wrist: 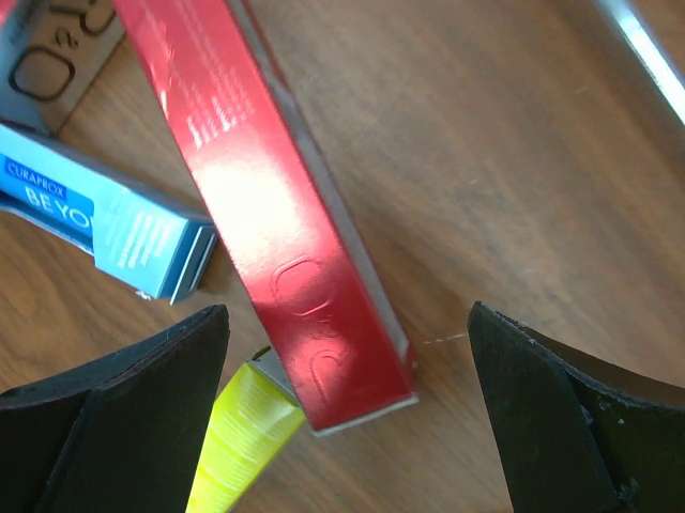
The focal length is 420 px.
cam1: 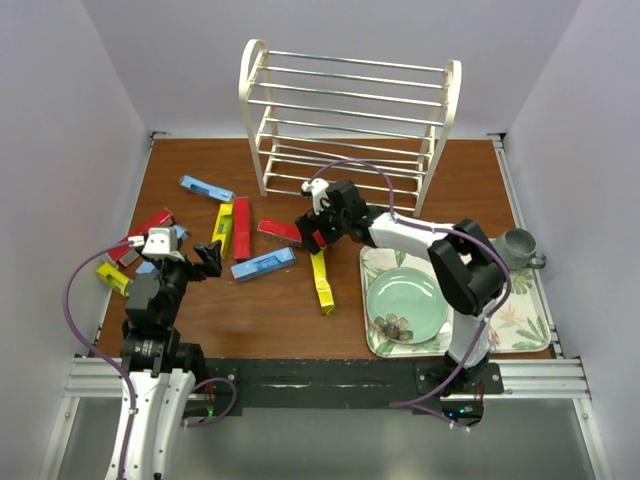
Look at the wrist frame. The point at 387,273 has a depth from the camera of nineteen centimetres.
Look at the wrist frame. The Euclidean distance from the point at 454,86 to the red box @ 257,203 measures ten centimetres.
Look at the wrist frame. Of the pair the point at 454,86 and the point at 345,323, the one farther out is the point at 454,86.
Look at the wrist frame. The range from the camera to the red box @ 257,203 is fifteen centimetres.
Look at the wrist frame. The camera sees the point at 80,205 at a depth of eighteen centimetres.
